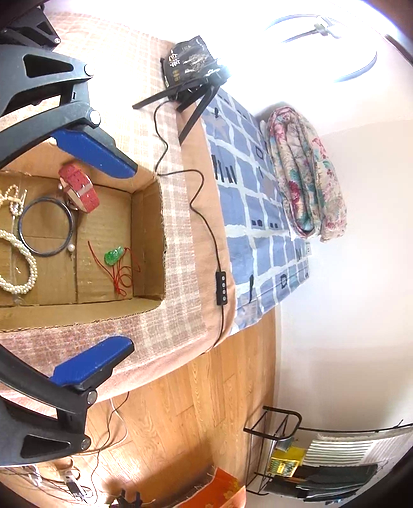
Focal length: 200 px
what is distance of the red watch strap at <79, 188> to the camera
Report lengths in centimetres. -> about 16.4 cm
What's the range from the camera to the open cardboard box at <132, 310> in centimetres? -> about 19.9 cm
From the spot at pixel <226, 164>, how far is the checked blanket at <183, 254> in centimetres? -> about 36.0 cm
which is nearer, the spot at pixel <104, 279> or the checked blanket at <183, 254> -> the spot at pixel <104, 279>
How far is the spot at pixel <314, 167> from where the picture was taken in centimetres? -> about 72.2 cm
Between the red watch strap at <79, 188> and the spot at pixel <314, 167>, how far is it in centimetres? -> about 95.8 cm
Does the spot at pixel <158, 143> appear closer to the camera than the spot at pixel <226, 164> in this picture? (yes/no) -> yes
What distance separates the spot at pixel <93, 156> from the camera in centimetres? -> about 7.7 cm
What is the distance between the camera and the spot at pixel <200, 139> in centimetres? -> about 42.6 cm
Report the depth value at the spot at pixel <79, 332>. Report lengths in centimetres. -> about 19.2 cm
